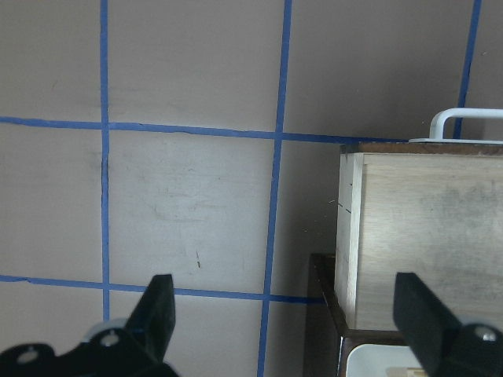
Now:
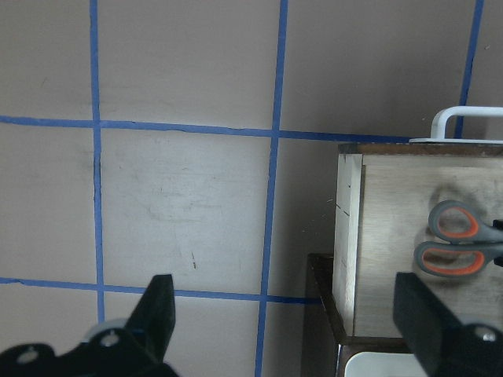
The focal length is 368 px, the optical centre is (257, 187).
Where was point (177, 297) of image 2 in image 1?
[181, 296]
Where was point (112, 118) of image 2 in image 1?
[120, 120]
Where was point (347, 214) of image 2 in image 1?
[349, 212]
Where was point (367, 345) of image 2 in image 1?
[369, 338]
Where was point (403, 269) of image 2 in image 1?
[403, 268]
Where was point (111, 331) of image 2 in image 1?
on the gripper
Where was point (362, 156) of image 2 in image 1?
[364, 155]
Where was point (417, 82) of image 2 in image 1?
[417, 87]
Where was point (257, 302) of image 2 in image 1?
[260, 302]
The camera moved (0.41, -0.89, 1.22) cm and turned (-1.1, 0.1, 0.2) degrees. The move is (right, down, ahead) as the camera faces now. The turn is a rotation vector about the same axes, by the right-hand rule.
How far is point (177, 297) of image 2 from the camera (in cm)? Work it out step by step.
In image 1: (181, 296)
Lens distortion: small
Corrected for the turn = (181, 296) rotated by (1.1, -0.1, -0.2) degrees = (181, 289)
Parallax in y = 289 - 297 = -8 px, too small to triangulate
Depth by eye: about 53.7 cm
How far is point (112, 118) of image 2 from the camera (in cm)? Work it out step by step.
In image 1: (120, 120)
Lens distortion: small
Corrected for the turn = (120, 120) rotated by (1.1, -0.1, -0.2) degrees = (119, 113)
Parallax in x = 119 - 112 = 7 px, too small to triangulate
Depth by eye: about 49.0 cm
